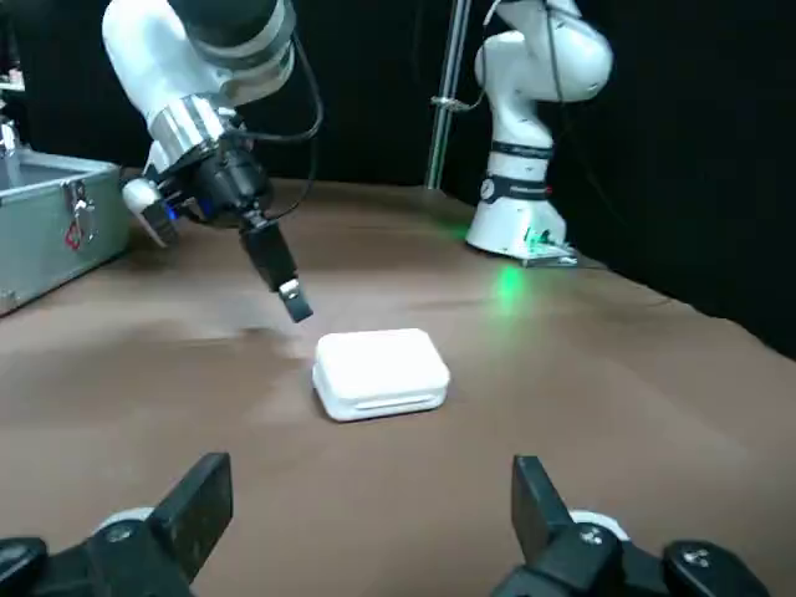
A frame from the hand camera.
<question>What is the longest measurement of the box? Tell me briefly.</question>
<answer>Probably 12.0 centimeters.</answer>
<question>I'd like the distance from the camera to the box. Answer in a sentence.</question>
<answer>The box sits about 40.9 centimeters away.</answer>
